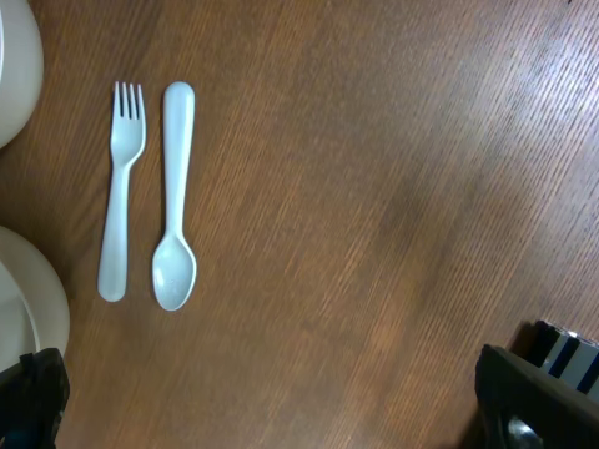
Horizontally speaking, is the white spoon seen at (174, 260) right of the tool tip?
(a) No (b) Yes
(a)

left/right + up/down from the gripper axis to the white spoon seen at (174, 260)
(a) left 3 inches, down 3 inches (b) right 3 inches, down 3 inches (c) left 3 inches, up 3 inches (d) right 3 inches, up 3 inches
(a)

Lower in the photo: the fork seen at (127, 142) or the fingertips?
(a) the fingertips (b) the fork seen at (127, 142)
(a)

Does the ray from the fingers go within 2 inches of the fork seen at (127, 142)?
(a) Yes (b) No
(b)

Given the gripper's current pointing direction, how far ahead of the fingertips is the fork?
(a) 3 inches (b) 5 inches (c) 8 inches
(c)

